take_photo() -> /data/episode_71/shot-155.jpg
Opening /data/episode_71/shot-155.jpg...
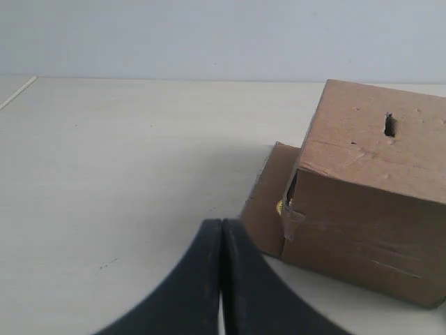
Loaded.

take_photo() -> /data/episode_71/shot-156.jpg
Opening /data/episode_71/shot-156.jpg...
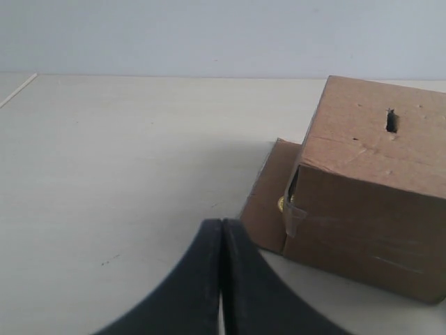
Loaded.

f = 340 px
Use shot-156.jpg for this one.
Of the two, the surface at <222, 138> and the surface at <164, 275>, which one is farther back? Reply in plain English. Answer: Of the surface at <222, 138> and the surface at <164, 275>, the more distant from the viewpoint is the surface at <222, 138>.
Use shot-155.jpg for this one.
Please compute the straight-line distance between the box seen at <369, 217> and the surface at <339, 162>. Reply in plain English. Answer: The distance from the box seen at <369, 217> to the surface at <339, 162> is 1.8 inches.
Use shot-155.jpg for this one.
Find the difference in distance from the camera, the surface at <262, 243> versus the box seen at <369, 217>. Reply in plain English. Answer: Along the viewing axis, the surface at <262, 243> lies beyond the box seen at <369, 217> by 3.0 inches.
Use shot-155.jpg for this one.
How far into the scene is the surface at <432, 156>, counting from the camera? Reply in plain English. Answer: The scene depth at the surface at <432, 156> is 11.1 inches.
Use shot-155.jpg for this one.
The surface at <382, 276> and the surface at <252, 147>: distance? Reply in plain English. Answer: A string stretched from the surface at <382, 276> to the surface at <252, 147> would measure 9.5 inches.
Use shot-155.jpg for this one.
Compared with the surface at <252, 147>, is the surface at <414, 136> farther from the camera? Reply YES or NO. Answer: NO.
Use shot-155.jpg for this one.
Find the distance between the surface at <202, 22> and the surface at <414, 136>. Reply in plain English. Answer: In the real scene, the surface at <202, 22> and the surface at <414, 136> are separated by 16.1 inches, point to point.
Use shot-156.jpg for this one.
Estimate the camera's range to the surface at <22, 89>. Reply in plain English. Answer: The distance from the camera to the surface at <22, 89> is 24.4 inches.
